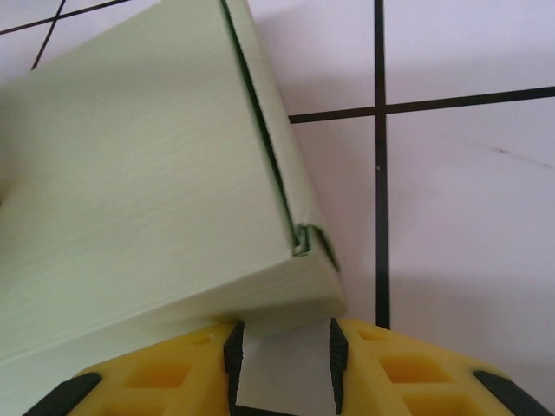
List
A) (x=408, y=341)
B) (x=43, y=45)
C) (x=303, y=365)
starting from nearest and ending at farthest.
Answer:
1. (x=408, y=341)
2. (x=303, y=365)
3. (x=43, y=45)

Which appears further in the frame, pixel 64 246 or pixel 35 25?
pixel 35 25

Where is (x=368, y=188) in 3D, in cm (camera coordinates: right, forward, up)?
(3.0, 11.1, 0.8)

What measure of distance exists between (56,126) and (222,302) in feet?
0.275

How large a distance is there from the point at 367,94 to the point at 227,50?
2.15 inches

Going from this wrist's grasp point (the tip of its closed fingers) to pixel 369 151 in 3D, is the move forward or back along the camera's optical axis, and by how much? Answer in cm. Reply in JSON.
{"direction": "forward", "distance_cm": 2.3}

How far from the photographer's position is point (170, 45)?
0.107 m

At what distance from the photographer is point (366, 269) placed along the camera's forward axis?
0.335 ft

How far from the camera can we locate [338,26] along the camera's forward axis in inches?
5.56

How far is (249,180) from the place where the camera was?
80mm

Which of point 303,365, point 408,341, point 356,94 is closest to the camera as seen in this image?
point 408,341

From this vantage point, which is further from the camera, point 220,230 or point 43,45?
point 43,45

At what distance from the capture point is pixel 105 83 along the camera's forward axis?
111 mm

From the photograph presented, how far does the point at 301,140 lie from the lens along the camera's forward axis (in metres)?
0.126

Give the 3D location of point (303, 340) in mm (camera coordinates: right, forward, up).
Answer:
(8, 100, -38)

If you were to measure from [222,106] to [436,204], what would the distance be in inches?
2.70

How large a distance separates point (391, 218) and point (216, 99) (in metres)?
0.062

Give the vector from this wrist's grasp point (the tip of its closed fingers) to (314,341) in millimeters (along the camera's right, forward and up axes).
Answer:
(9, 6, -3)

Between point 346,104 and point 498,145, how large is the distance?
0.051m

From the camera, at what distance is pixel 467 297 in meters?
0.091

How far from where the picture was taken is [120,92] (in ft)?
0.349

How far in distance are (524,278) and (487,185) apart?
0.091 feet

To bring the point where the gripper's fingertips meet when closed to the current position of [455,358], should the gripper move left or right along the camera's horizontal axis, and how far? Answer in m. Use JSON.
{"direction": "right", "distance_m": 0.033}

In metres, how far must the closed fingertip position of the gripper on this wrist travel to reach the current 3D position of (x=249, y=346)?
0.017

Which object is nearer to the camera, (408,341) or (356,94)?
(408,341)

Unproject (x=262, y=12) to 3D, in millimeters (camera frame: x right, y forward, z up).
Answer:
(-7, 159, 93)

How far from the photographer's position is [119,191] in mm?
92
